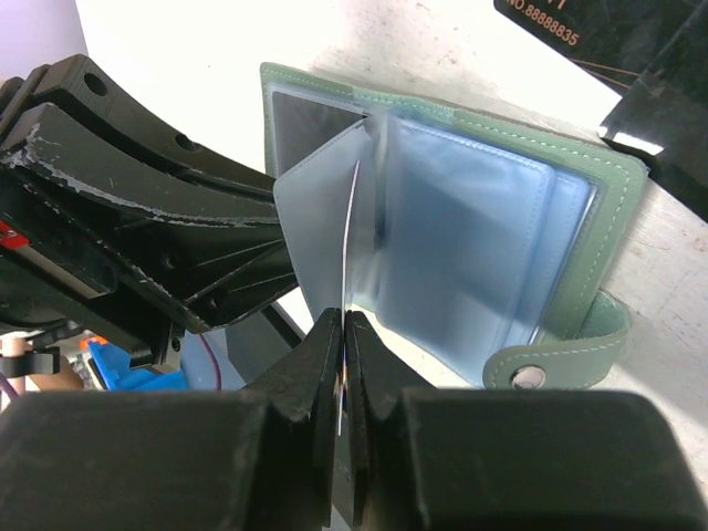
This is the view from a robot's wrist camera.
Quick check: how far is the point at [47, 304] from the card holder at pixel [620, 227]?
17.5 cm
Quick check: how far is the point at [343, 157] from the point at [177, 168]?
5.7 cm
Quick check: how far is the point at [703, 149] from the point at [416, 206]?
8.7 cm
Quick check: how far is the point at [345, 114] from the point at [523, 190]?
8.2 cm
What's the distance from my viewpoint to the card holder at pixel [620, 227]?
About 11.9 cm.
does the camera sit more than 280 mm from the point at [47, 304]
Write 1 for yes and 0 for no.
0
